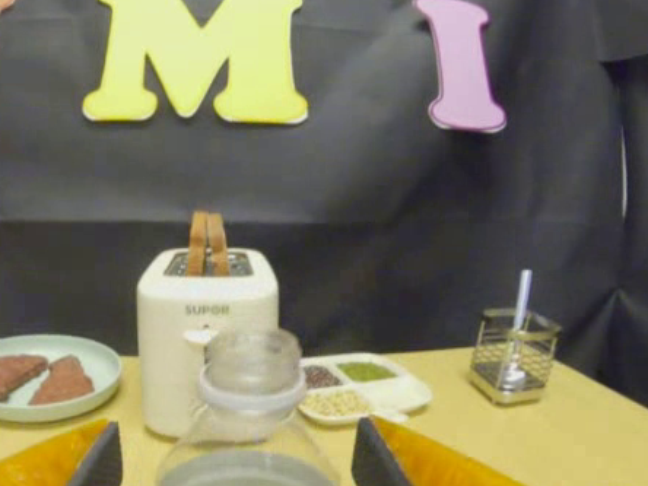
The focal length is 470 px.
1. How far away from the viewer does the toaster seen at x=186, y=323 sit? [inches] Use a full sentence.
From the viewpoint of this photo, the toaster seen at x=186, y=323 is 13.7 inches away.
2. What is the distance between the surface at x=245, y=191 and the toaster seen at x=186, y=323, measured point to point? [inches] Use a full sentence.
The real-world distance between the surface at x=245, y=191 and the toaster seen at x=186, y=323 is approximately 13.9 inches.
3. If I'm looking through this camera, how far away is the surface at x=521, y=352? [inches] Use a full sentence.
The camera sees the surface at x=521, y=352 at a depth of 19.3 inches.
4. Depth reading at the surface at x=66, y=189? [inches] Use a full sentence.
The range from the camera to the surface at x=66, y=189 is 23.0 inches.
